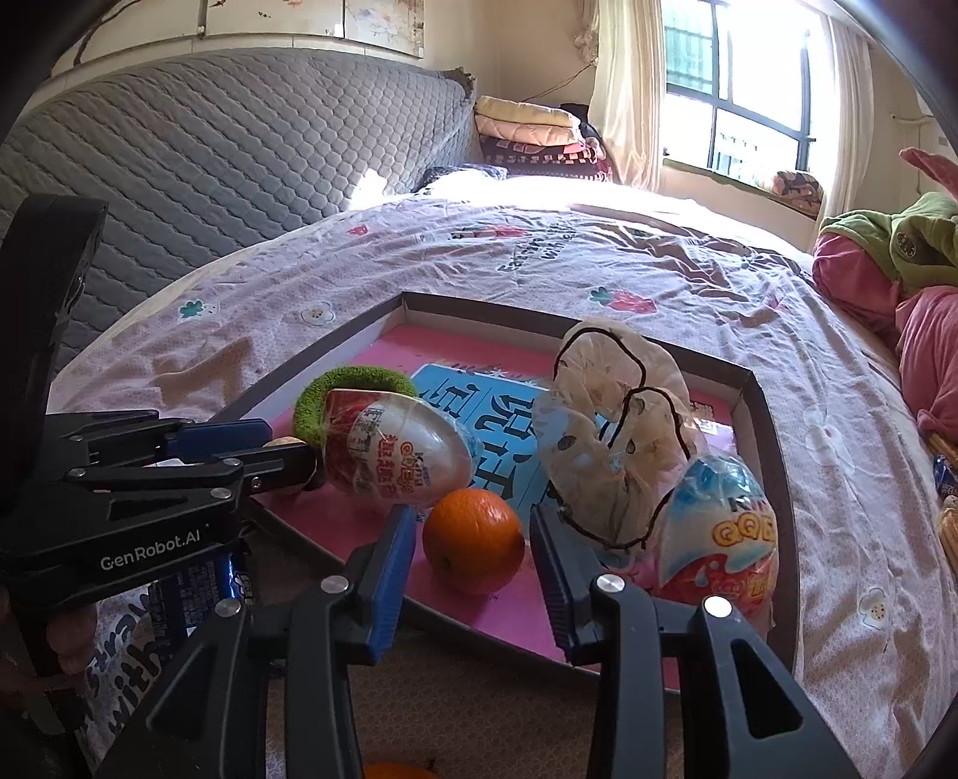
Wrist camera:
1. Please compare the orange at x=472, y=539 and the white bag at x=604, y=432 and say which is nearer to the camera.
orange
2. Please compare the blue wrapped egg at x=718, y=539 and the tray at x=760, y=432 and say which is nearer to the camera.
blue wrapped egg
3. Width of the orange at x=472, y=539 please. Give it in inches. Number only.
1.4
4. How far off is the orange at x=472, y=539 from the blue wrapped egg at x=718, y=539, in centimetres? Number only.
8.0
